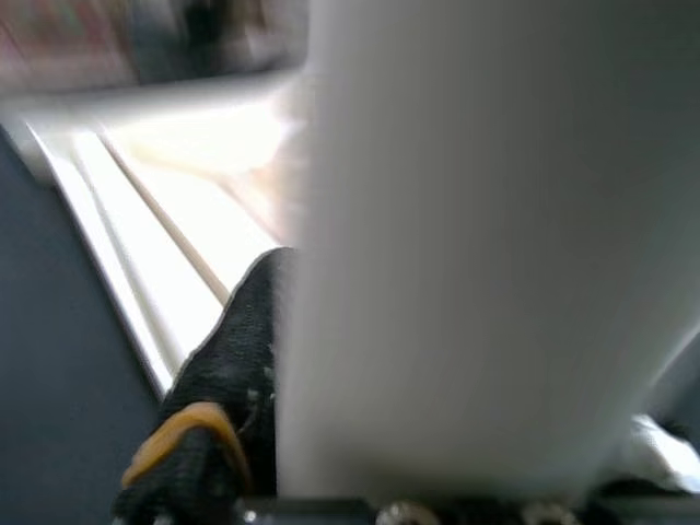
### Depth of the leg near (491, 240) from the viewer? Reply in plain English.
4.6 centimeters, roughly.

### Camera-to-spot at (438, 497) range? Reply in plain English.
Maybe 6.5 centimeters.

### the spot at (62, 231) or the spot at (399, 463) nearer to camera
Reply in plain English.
That would be the spot at (399, 463).

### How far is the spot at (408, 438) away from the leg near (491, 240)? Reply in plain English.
Close to 3.2 centimeters.

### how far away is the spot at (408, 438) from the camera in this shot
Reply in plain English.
6.2 centimeters, roughly.

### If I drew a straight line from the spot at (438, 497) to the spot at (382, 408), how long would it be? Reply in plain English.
It comes to 1.7 centimeters.

